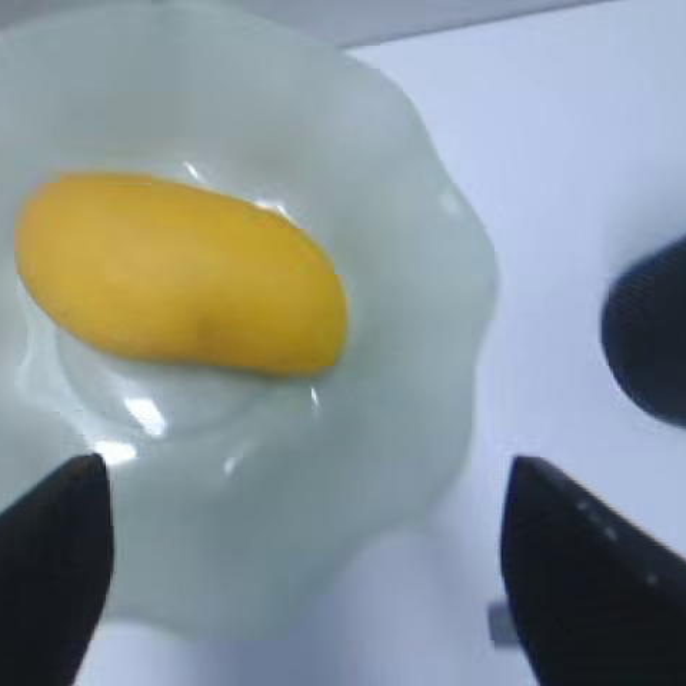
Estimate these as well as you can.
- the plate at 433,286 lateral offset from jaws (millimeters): 46 right
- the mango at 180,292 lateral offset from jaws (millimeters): 37 left
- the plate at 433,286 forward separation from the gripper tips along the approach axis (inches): 5.0
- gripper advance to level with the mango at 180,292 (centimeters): 10.4
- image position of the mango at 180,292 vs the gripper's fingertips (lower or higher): higher
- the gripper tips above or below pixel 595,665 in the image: above
